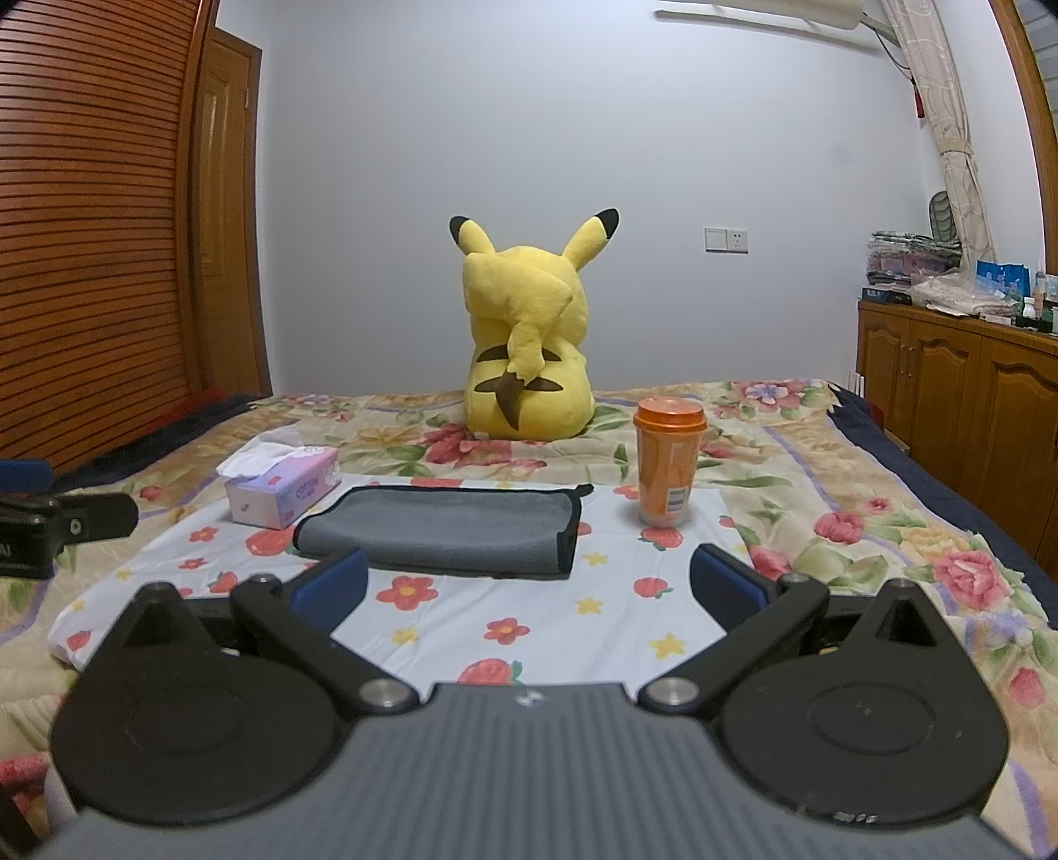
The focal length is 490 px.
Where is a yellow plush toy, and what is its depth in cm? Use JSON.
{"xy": [527, 389], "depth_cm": 84.3}
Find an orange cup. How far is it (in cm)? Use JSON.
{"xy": [670, 425], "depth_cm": 49.8}
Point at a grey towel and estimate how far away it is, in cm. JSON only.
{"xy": [424, 530], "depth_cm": 51.2}
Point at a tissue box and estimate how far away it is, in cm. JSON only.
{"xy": [270, 500], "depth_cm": 52.4}
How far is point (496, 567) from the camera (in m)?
0.455
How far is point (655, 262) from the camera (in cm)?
171.1
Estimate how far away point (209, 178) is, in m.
1.455
